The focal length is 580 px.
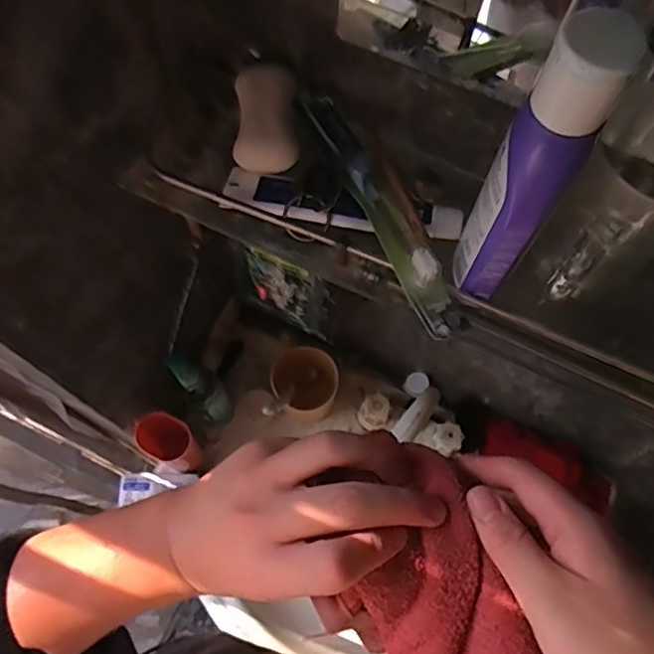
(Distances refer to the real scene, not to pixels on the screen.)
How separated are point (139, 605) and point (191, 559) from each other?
46mm

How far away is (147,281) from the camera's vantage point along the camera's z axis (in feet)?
1.98

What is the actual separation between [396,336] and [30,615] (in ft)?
1.69

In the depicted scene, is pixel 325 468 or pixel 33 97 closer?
pixel 325 468

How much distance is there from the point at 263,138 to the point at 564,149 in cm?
21.5

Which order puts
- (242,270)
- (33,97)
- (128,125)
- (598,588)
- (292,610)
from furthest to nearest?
(292,610)
(242,270)
(128,125)
(33,97)
(598,588)

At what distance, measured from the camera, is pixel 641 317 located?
48.3 centimetres

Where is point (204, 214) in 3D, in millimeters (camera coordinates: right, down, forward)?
(-86, -79, 404)

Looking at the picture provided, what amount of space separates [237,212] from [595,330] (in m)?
0.33

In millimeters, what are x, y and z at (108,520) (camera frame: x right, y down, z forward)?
(-136, 120, 360)

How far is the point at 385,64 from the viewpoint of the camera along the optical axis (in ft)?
1.31

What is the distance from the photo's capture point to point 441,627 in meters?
0.29

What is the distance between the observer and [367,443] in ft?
1.02

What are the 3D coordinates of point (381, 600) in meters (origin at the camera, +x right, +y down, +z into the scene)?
(0.027, 0.139, 0.293)

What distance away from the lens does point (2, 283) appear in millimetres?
420

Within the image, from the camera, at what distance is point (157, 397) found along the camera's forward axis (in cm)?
73.5

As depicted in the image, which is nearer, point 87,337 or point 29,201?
point 29,201

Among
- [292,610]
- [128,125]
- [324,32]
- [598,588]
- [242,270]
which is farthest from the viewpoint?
[292,610]

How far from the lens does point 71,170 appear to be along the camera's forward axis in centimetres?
43.0

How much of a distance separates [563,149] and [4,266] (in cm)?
37.0

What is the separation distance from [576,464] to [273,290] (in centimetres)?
45.6

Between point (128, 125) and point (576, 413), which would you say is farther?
point (576, 413)

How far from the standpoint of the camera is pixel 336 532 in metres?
0.28
